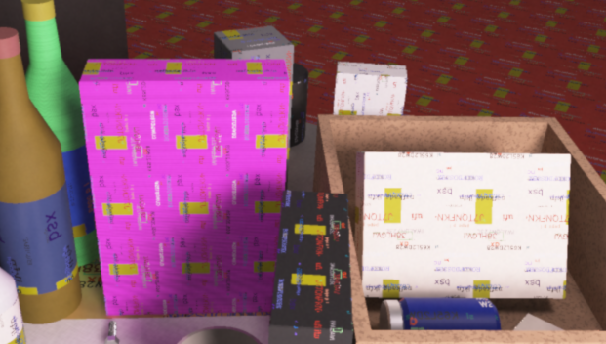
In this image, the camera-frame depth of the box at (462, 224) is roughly 78.2 cm.
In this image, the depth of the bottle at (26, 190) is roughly 67.7 cm.
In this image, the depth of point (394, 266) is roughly 77.8 cm.
